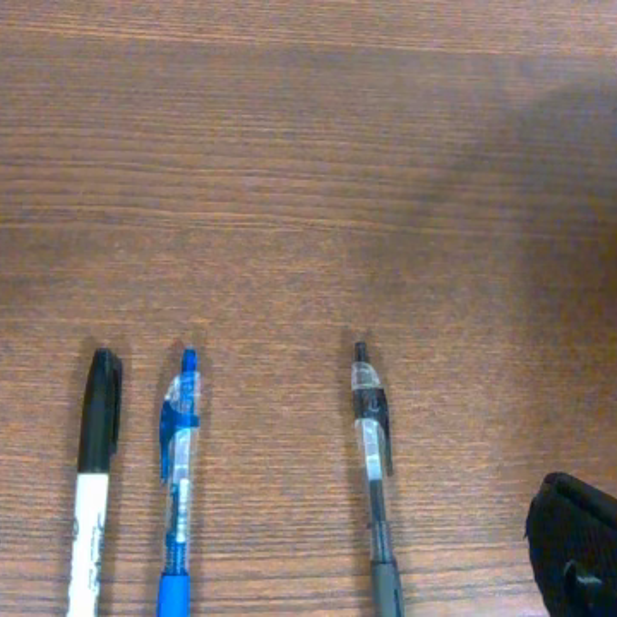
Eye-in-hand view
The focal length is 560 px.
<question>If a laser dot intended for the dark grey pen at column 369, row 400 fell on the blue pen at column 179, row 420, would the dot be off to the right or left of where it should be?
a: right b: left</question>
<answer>b: left</answer>
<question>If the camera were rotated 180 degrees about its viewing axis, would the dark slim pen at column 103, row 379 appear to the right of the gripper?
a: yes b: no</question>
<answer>a: yes</answer>
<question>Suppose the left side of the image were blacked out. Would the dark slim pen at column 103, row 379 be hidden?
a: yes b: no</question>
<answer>a: yes</answer>
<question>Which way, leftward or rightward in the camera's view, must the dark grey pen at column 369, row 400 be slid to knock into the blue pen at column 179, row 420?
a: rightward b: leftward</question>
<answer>b: leftward</answer>
